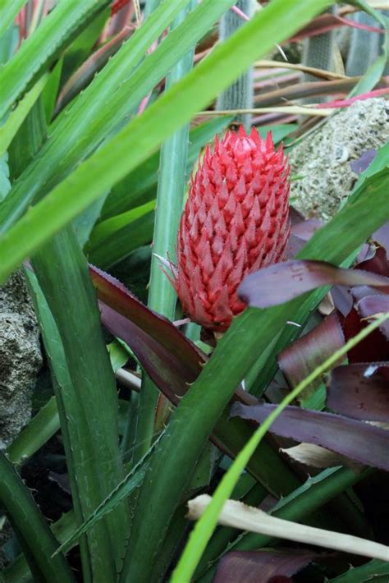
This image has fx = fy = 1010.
How long does the red pineapple fruit measure from end to end? A rough figure will do.

0.13 m

What would you say the width of the red pineapple fruit is? A rough figure will do.

0.07 m

Exceeds 0.019 m in width: the dark red leaf at 167,357?

yes

How far from the camera would you say the red pineapple fruit is? A rough figure will do.

0.66 m

